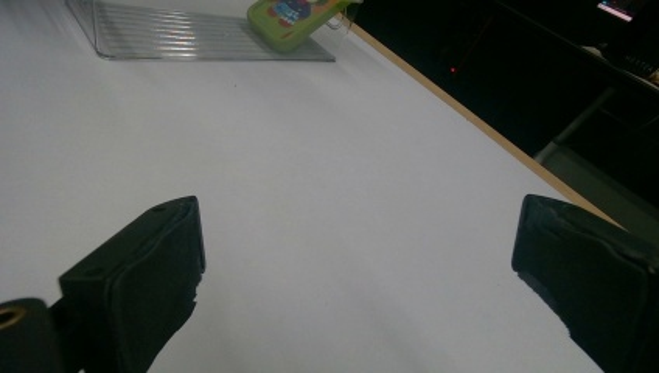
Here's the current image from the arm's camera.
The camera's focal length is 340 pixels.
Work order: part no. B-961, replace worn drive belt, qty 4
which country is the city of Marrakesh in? Morocco
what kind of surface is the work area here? white tabletop
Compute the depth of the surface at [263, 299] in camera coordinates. approx. 0.163 m
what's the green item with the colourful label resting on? the clear ridged tray
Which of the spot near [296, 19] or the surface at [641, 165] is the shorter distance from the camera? the spot near [296, 19]
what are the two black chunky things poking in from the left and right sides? gripper fingers
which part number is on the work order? B-961
